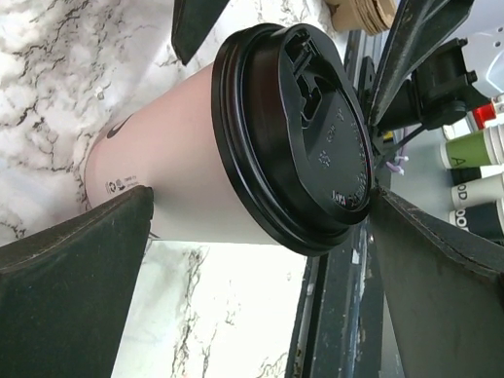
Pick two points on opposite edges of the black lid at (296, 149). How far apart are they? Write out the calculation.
Actual size ≈ 8.3 cm
Edges: (257, 27), (328, 249)
Apparent size = √((328 - 257)² + (249 - 27)²) = 233 px
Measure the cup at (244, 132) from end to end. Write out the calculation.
Actual size ≈ 11.3 cm
Edges: (125, 120), (370, 146)
Apparent size = √((370 - 125)² + (146 - 120)²) = 246 px
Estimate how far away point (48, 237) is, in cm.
9.4
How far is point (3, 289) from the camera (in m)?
0.069
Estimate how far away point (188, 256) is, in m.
0.228
